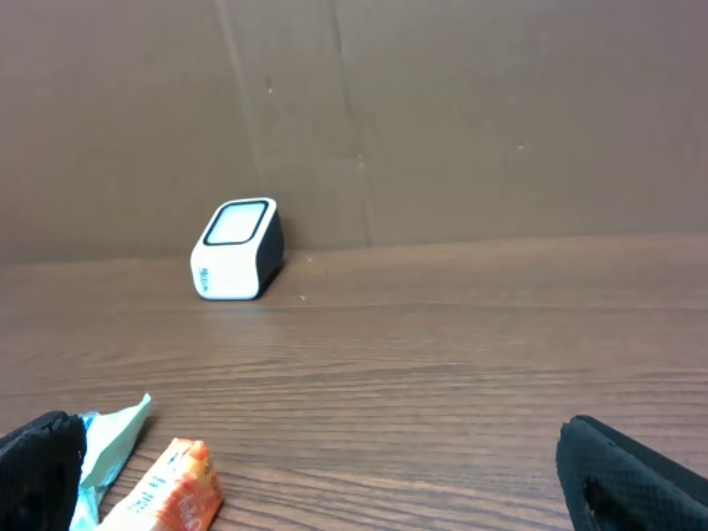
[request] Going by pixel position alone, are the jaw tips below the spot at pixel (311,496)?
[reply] no
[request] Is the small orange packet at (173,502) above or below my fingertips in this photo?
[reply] below
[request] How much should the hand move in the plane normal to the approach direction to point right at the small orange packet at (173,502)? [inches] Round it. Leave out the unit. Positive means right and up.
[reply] [-3, -6]
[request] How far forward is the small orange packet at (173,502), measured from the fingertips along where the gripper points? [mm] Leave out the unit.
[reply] 114
